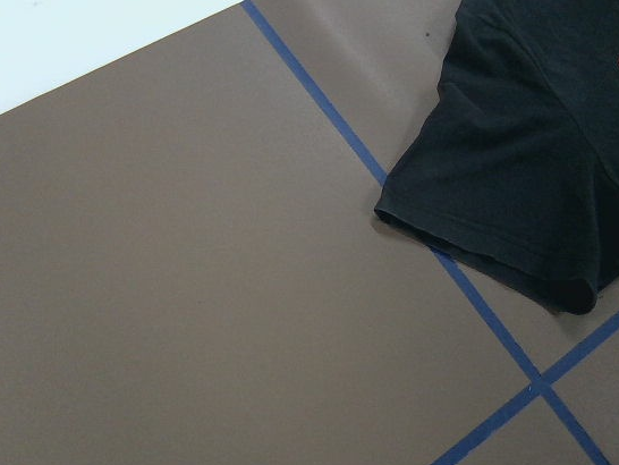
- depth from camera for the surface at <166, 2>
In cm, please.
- Approximately 59.8 cm.
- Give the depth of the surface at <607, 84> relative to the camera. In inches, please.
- Approximately 18.2 in.
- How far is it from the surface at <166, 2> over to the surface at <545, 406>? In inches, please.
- Approximately 21.8 in.
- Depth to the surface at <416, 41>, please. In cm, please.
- Approximately 47.0 cm.
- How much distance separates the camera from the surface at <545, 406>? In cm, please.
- Approximately 36.8 cm.
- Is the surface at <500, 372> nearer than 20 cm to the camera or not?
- No.
